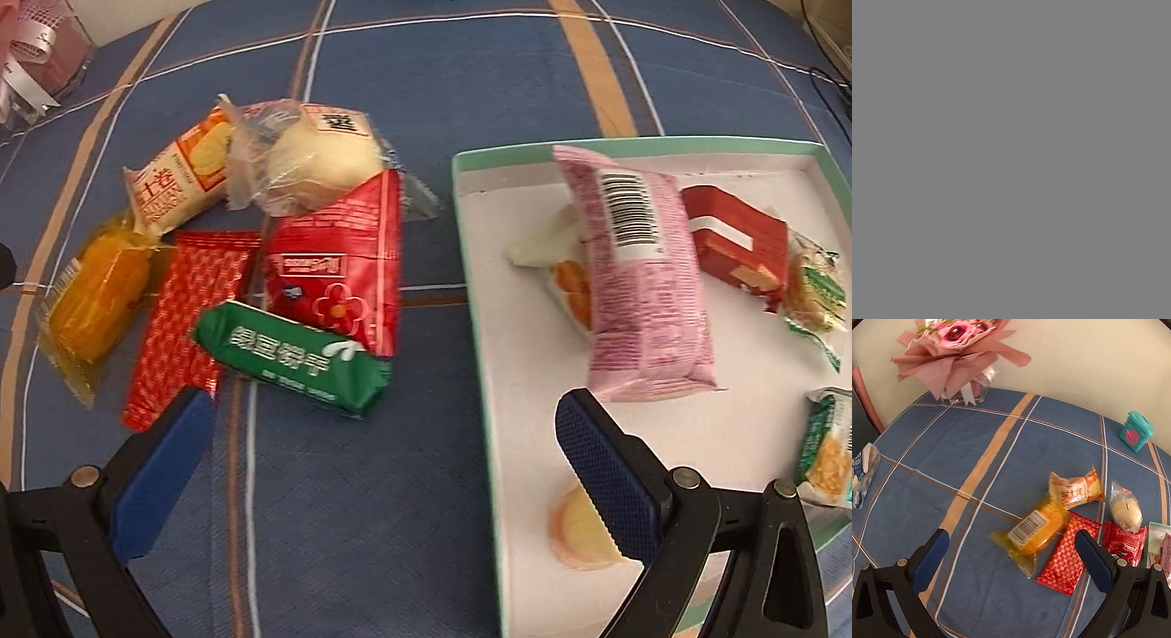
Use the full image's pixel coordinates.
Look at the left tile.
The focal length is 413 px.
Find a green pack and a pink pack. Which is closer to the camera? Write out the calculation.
Green pack: at (294, 357), depth ≈ 14.6 cm
Pink pack: at (636, 272), depth ≈ 12.1 cm
Compare the depths: 12.1 < 14.6
Closer to the camera: pink pack
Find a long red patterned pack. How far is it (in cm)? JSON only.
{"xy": [181, 326], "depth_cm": 19.6}
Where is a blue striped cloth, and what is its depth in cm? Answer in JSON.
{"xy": [442, 52], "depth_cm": 26.0}
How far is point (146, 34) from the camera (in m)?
0.391
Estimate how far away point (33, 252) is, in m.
0.263
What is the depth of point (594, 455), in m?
0.080
